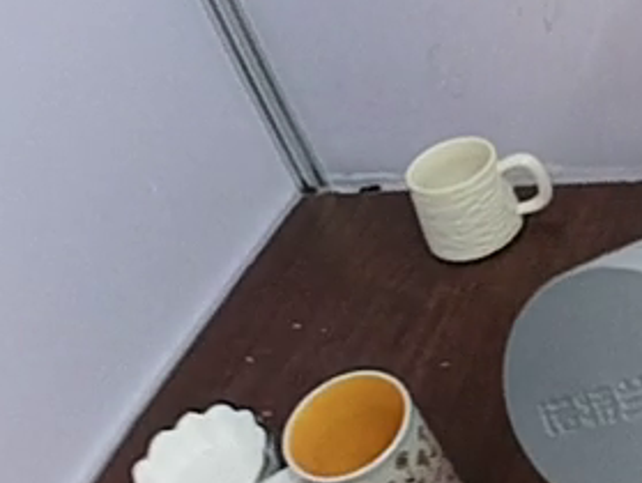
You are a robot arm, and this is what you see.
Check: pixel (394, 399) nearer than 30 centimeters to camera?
nope
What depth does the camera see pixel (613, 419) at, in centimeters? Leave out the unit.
13
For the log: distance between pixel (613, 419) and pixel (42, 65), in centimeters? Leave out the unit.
73
